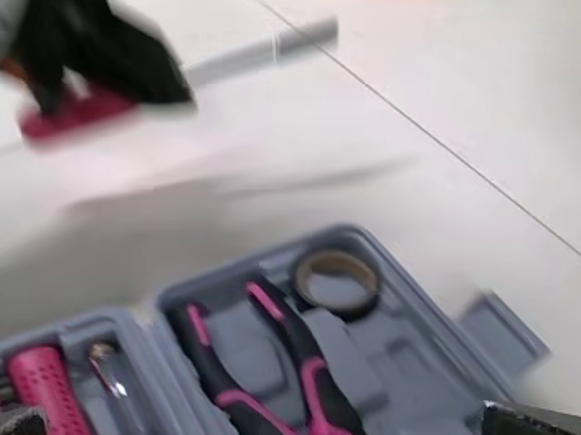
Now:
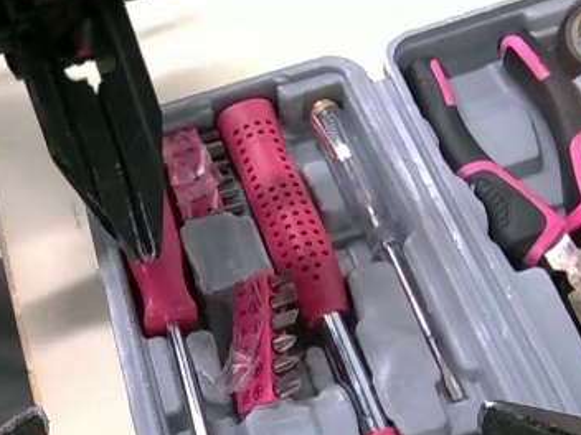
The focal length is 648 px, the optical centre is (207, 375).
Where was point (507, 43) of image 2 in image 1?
[249, 288]
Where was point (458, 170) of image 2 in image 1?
[215, 400]
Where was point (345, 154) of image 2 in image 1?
[121, 391]
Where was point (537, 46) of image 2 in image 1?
[272, 290]
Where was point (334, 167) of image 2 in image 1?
[112, 403]
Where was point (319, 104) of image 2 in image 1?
[96, 348]
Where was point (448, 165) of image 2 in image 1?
[207, 396]
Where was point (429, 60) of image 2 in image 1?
[187, 305]
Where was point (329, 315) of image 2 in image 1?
out of view
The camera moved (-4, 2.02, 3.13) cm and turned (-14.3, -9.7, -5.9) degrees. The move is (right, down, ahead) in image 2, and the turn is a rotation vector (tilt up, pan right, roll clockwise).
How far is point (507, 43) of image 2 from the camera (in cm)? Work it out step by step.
In image 1: (249, 288)
Lens distortion: small
With the camera's turn undone = (249, 288) rotated by (14.3, 9.7, 5.9) degrees = (387, 120)
Disparity in x = 387 − 507 = -120 px
Pixels from centre = 387 − 207 = 180 px
Depth = (focal length × move right − pixels from centre × move ahead) ÷ disparity = (648 × (-4) − 180 × 3.13) ÷ (-120) = (-2592 − 563.4) ÷ (-120) = -3155.4 ÷ (-120) = 26.3 cm
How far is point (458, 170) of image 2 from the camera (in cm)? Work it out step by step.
In image 1: (215, 400)
Lens distortion: small
With the camera's turn undone = (215, 400) rotated by (14.3, 9.7, 5.9) degrees = (334, 242)
Disparity in x = 334 − 458 = -124 px
Pixels from centre = 334 − 207 = 127 px
Depth = (focal length × move right − pixels from centre × move ahead) ÷ disparity = (648 × (-4) − 127 × 3.13) ÷ (-124) = (-2592 − 397.51) ÷ (-124) = -2989.51 ÷ (-124) = 24.1 cm
